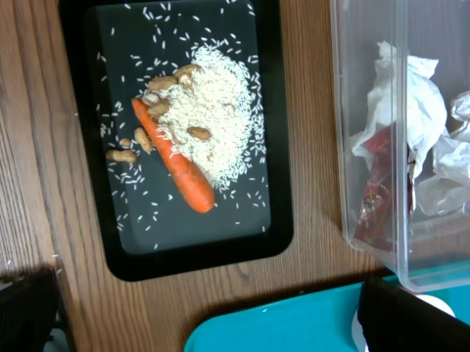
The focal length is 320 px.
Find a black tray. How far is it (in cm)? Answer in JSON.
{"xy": [244, 233], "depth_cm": 35.6}
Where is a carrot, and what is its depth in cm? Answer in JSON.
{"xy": [194, 187], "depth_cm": 31.2}
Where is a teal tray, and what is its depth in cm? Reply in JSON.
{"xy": [303, 323], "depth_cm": 39.0}
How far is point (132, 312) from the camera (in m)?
0.350
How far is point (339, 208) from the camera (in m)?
0.371
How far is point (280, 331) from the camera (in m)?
0.387
